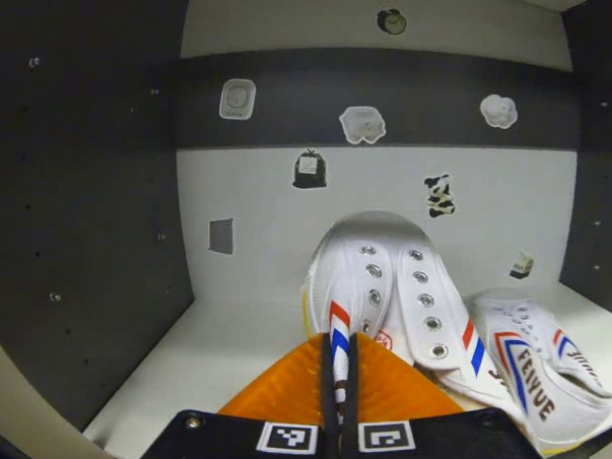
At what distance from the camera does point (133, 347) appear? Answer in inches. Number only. 9.4
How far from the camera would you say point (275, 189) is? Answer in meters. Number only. 0.307
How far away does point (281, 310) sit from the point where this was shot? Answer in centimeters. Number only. 35.8
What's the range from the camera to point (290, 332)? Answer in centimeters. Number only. 32.1
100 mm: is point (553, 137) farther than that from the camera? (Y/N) Y
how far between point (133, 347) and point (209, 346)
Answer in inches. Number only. 3.0
